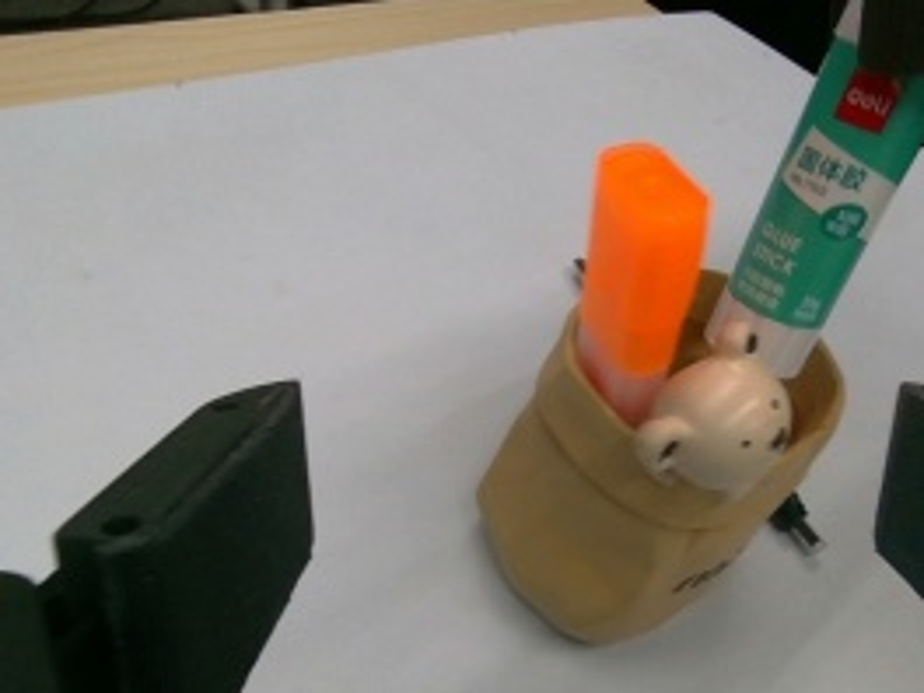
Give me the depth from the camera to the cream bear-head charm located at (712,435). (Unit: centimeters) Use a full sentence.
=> From the lens, the cream bear-head charm located at (712,435) is about 14.3 centimeters away.
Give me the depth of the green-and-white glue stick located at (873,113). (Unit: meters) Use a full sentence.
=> From where the picture was taken, the green-and-white glue stick located at (873,113) is about 0.149 meters away.
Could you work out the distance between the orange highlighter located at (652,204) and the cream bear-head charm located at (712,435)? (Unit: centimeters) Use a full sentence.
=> The distance from the orange highlighter located at (652,204) to the cream bear-head charm located at (712,435) is 4.4 centimeters.
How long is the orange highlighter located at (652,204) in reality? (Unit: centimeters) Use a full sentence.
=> Taking its longest dimension, the orange highlighter located at (652,204) measures about 5.7 centimeters.
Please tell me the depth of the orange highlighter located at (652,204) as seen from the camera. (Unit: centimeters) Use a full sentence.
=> The estimated depth of the orange highlighter located at (652,204) from the camera is 13.1 centimeters.
